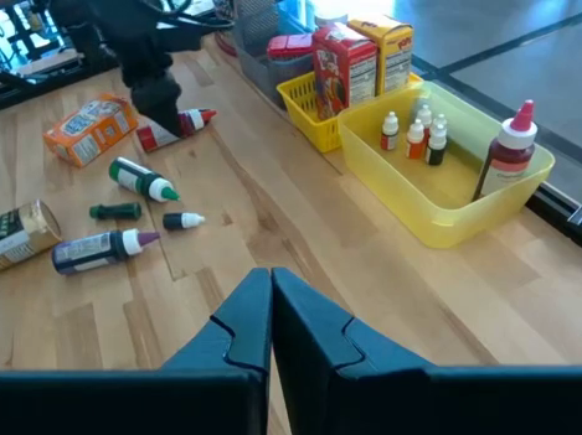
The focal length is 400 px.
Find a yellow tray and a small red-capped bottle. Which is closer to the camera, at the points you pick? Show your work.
Yellow tray: pixel (432, 181), depth ~ 45.1 cm
Small red-capped bottle: pixel (154, 135), depth ~ 57.1 cm
Depths: 45.1 < 57.1
Answer: yellow tray
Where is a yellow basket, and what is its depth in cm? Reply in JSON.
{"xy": [297, 91], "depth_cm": 54.3}
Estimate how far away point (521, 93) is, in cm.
183.8
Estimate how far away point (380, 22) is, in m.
0.45
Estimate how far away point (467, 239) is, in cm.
39.0
